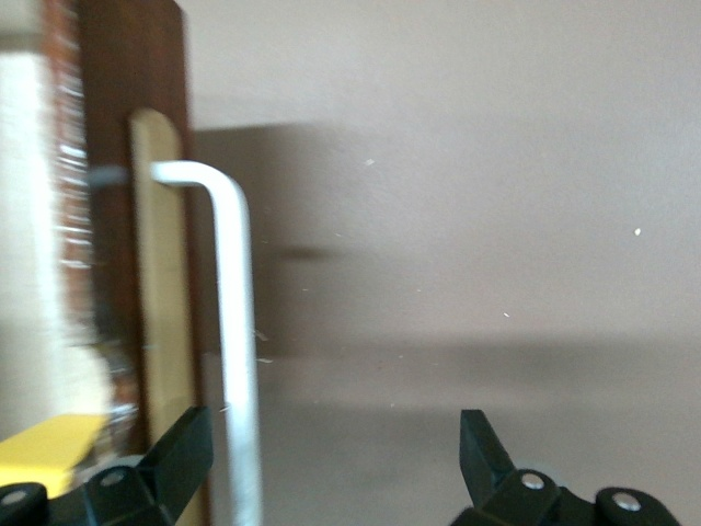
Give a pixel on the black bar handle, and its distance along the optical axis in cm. This photo doesn't show any black bar handle.
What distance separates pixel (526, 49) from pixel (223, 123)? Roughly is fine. Pixel (526, 49) and pixel (223, 123) sit about 22cm from each other.
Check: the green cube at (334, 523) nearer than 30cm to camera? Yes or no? I can't see the green cube here.
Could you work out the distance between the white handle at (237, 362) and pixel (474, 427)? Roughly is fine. The vector from the white handle at (237, 362) to pixel (474, 427) has a length of 9cm.
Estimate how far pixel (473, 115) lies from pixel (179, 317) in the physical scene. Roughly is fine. The direct distance between pixel (179, 317) and pixel (473, 115) works out to 23cm.
